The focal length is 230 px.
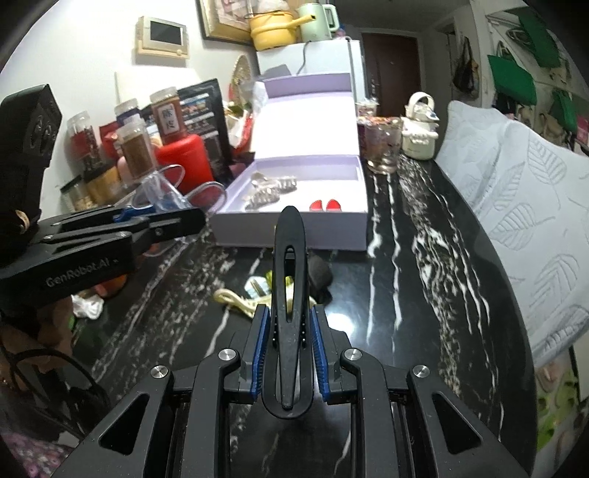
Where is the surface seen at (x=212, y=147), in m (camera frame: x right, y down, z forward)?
(-0.183, -0.245, 0.473)

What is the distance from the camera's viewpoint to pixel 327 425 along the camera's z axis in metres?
0.142

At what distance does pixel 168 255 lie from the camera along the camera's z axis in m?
0.343

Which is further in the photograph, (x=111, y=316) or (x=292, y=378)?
(x=111, y=316)

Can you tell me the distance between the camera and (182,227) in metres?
0.134

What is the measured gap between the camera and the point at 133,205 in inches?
5.16

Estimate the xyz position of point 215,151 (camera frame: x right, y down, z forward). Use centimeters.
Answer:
(-17.7, -23.7, 48.2)

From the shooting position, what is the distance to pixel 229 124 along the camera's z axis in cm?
52.0

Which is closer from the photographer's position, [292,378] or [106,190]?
[292,378]

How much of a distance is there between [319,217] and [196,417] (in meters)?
0.252

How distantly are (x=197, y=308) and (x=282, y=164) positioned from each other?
34.0cm

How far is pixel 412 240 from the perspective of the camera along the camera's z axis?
291 millimetres

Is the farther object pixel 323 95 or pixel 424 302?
pixel 323 95

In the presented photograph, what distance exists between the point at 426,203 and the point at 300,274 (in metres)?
0.357

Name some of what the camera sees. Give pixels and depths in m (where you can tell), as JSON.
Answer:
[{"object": "clear clip", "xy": [166, 191]}, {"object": "box", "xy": [334, 232], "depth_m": 0.283}, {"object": "long black hair clip", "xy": [288, 294], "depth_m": 0.120}]

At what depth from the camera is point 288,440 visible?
5.34 inches

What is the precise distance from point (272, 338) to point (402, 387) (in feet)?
0.215

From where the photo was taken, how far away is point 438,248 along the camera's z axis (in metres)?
0.270
